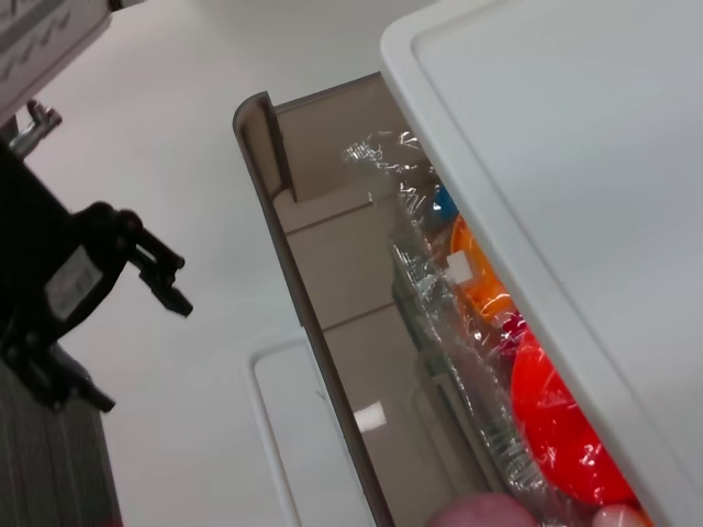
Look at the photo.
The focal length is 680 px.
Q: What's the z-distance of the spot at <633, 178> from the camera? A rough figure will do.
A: 27 cm
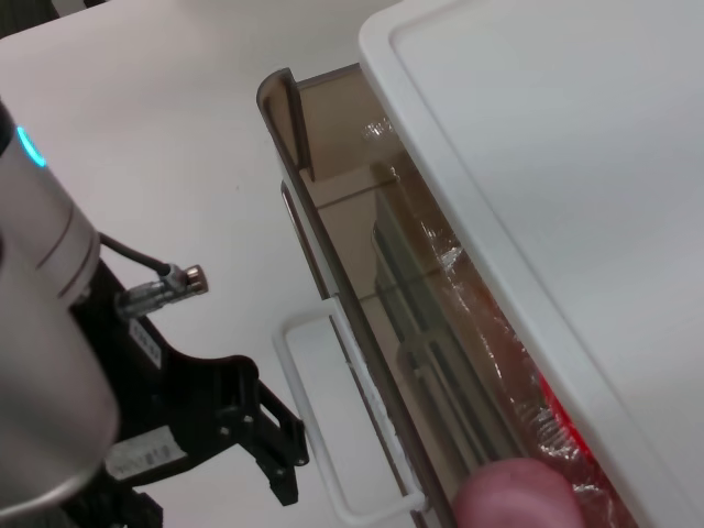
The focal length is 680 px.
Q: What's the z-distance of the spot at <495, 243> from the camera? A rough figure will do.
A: 26 cm
